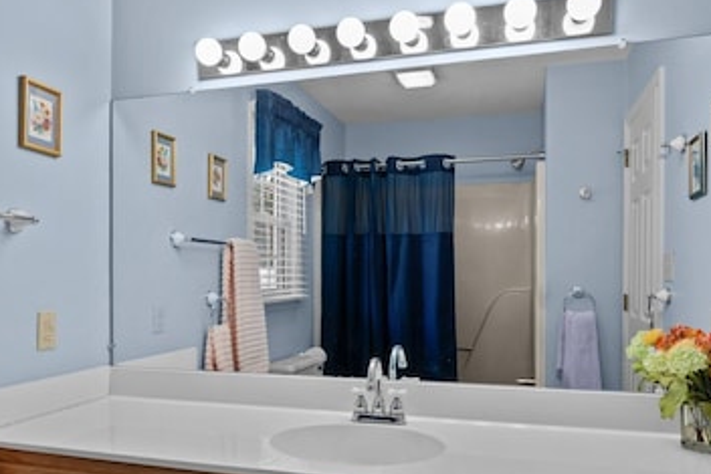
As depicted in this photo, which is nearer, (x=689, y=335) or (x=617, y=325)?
(x=689, y=335)

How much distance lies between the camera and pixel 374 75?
1856mm

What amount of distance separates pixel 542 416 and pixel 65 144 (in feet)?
5.22

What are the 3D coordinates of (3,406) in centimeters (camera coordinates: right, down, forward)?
(-94, 45, 162)

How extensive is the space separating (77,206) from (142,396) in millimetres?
639

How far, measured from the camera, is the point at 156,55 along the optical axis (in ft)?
6.92

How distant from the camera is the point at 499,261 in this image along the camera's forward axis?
1.78m

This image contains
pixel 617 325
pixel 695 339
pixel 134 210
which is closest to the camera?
pixel 695 339

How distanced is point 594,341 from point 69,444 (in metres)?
1.35

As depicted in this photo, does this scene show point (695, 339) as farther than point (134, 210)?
No

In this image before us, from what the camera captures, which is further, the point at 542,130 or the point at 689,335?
the point at 542,130

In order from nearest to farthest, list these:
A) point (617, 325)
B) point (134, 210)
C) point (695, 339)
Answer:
point (695, 339)
point (617, 325)
point (134, 210)

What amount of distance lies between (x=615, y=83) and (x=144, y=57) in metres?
1.46

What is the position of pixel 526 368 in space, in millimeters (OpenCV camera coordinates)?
(467, 362, 1725)

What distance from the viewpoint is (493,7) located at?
179cm

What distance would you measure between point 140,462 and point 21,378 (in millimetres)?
586

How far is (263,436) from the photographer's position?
1.55 metres

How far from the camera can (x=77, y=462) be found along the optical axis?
1.41 meters

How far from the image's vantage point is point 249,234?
78.7 inches

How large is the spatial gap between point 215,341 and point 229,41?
37.7 inches

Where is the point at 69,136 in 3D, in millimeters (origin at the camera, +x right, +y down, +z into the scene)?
(-876, -306, 1930)

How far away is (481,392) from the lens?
1728 millimetres

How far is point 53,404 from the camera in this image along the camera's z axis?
1.80 meters
